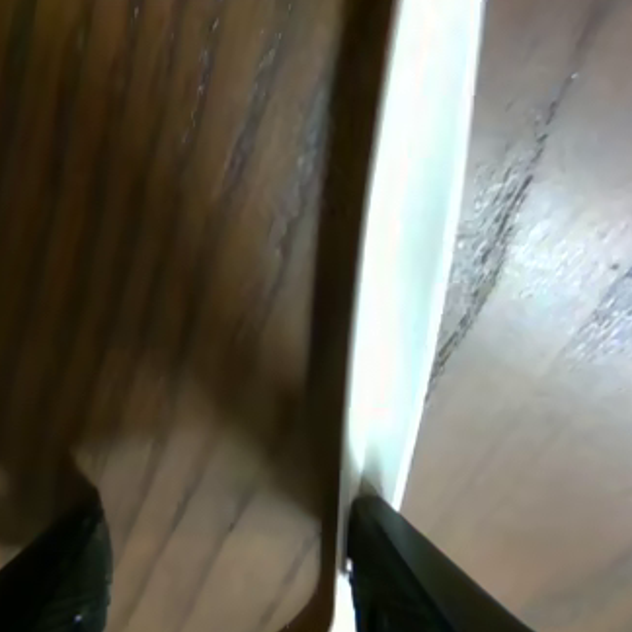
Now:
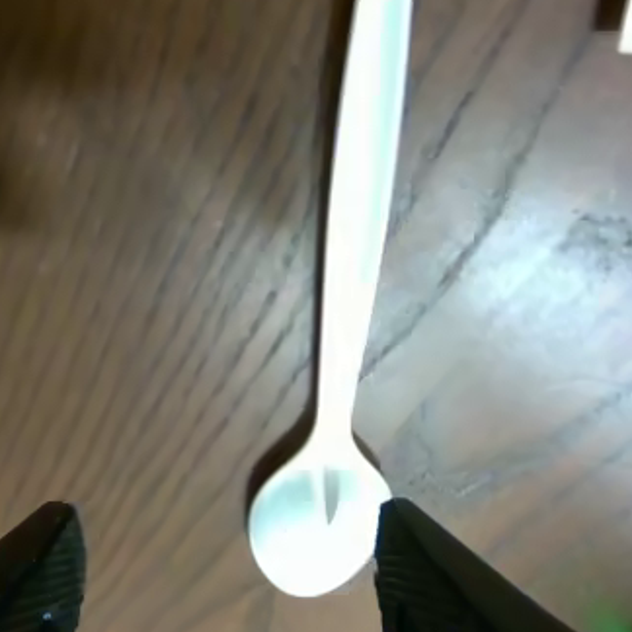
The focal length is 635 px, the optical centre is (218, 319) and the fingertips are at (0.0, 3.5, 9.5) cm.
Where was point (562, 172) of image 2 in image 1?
[593, 200]
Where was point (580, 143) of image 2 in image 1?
[614, 156]
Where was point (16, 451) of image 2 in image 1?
out of view
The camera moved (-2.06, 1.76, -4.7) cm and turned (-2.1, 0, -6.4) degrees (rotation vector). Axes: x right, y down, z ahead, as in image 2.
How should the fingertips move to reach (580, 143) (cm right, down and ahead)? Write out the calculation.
Match in image 1: (614, 156)
Lens distortion: small
Corrected for the turn = (614, 156) rotated by (2.1, 0, 6.4) degrees = (635, 177)
Shift in x = 635 - 580 = 55 px
Pixels from centre = 635 - 218 = 417 px
Depth = (focal length * move right - pixels from centre * move ahead) / shift = (635 * (-2.06) - 417 * (-4.7)) / 55 = (-1308.1 - (-1959.9)) / 55 = 651.8 / 55 = 11.9 cm
Right of the camera = (x - centre x) * depth / focal length = (580 - 218) * 11.9 / 635 = 6.8 cm
Down from the camera = (y - centre y) * depth / focal length = (143 - 319) * 11.9 / 635 = -3.3 cm
From the fingertips = (right, down, depth) - fingertips = (6.8, -3.3, 11.9) - (0.0, 3.5, 9.5) = (6.8, -6.8, 2.4) cm
Between the fingers? no
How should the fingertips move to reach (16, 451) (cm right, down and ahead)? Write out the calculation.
Match in image 1: out of view, so can't triangulate
Depth ≈ 15.7 cm
Right of the camera = (x - centre x) * depth / focal length = (16 - 218) * 15.7 / 635 = -5.0 cm
Down from the camera = (y - centre y) * depth / focal length = (451 - 319) * 15.7 / 635 = 3.3 cm
From the fingertips = (right, down, depth) - fingertips = (-5.0, 3.3, 15.7) - (0.0, 3.5, 9.5) = (-5.0, -0.2, 6.2) cm
Between the fingers? no
